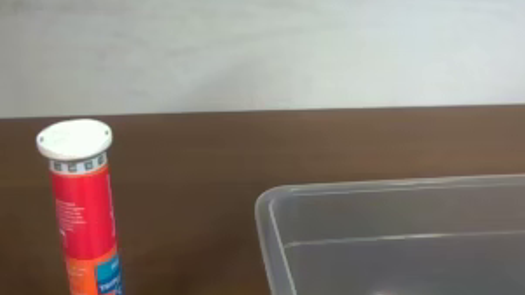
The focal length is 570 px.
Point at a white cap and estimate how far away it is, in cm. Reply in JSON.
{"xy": [72, 140], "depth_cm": 26.3}
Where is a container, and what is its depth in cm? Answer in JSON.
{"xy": [431, 273], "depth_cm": 32.3}
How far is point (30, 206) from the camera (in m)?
0.468
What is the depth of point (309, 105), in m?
0.641
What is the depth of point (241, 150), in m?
0.552
